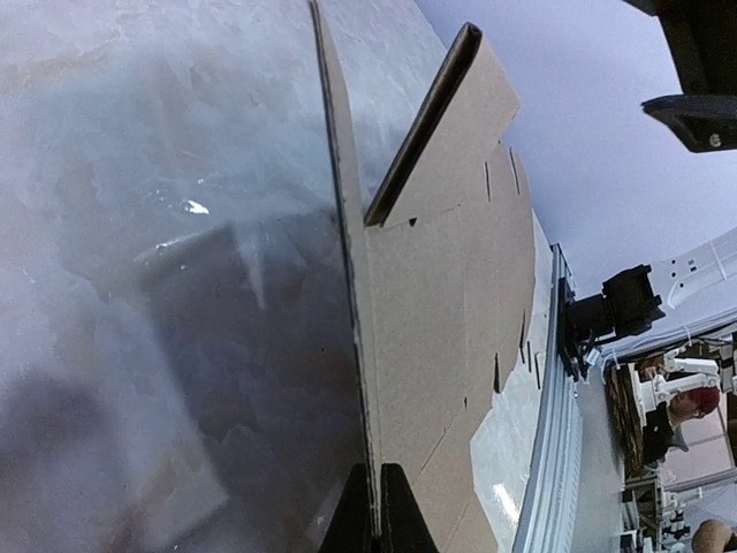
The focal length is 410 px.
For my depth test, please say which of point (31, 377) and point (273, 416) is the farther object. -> point (273, 416)
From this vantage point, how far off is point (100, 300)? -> roughly 0.10 m
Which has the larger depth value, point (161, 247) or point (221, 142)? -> point (221, 142)
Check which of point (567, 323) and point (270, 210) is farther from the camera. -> point (567, 323)
